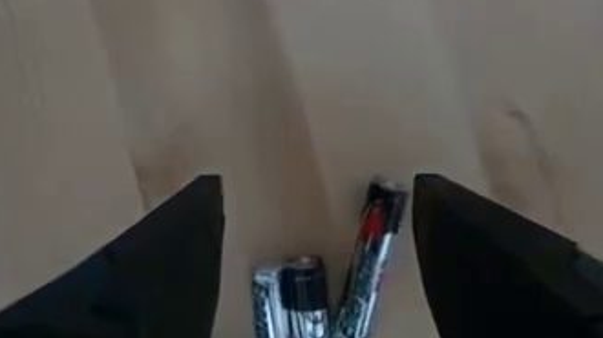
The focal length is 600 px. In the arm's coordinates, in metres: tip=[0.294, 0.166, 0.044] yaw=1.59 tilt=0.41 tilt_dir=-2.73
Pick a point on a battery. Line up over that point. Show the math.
Battery: at (388, 196)
Where the gripper would land: (328, 163)
Offset right in the image ≈ 0.016 m
Offset up in the image ≈ -0.008 m
Image right, in the arm's axes = (cos(yaw), sin(yaw)) = (cos(1.59), sin(1.59)) = (-0.019, 1.000)
Image up, in the arm's axes = (-sin(yaw), cos(yaw)) = (-1.000, -0.019)
Move = offset right × image right + offset up × image up = 0.016 × (-0.019, 1.000) + (-0.008) × (-1.000, -0.019) = (0.008, 0.016) m
Target = tip + move = (0.294, 0.166) + (0.008, 0.016) = (0.302, 0.182) m
Length of the move = √(0.008² + 0.016²) = 0.018 m
Lined up to begin with (within 0.02 m)? 0.018 < 0.02, so yes
